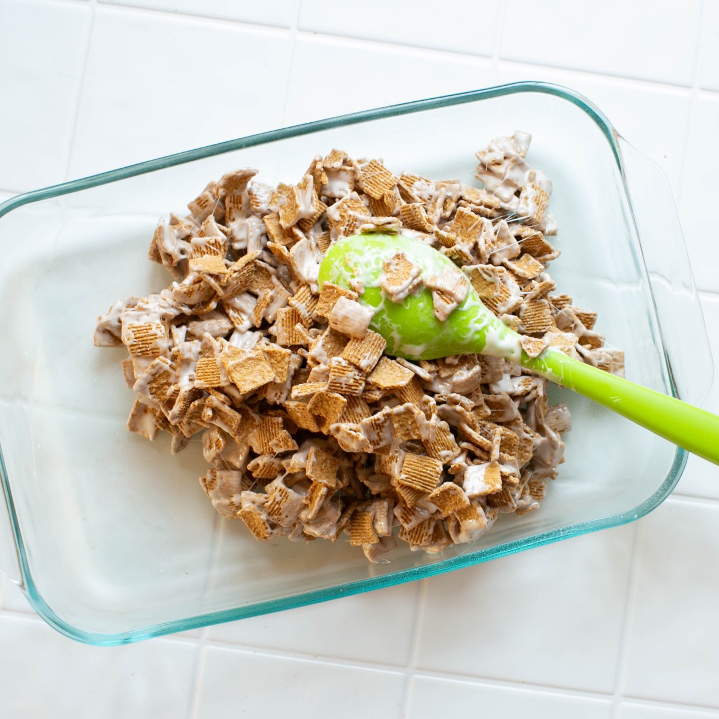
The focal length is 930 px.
Q1. How wide does the cereal pile @ (335, 369) measure?
A1. Just about 0.184 m.

Q2. Length of the cereal pile @ (335, 369) (longest side)?
A2. It's about 0.259 m long.

Q3. Looking at this photo, what's the depth of the cereal pile @ (335, 369)?
A3. Its depth is about 0.426 m.

